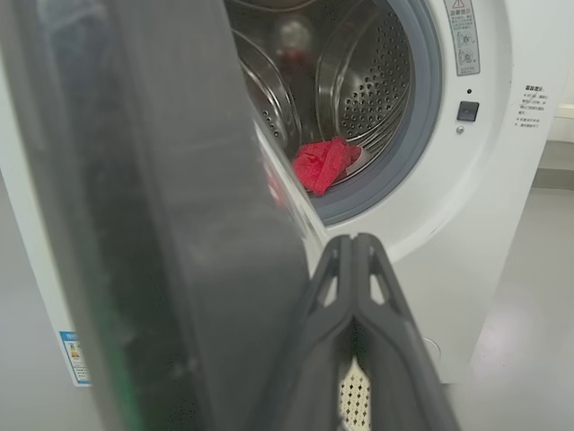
Guess how far the spot at <419, 150> is from the lens.
(A) 0.834m (B) 0.160m (C) 0.277m (D) 0.481m
D
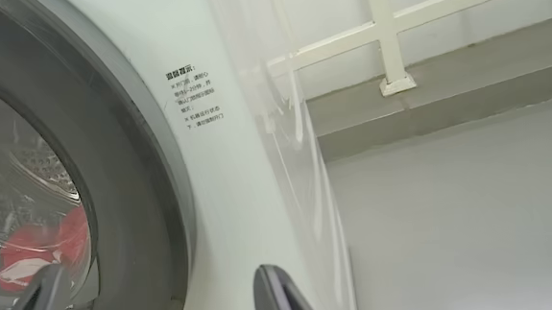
Guess how far the spot at <11, 160> is from the lens.
(A) 0.893m (B) 1.733m (C) 3.364m (D) 0.460m
D
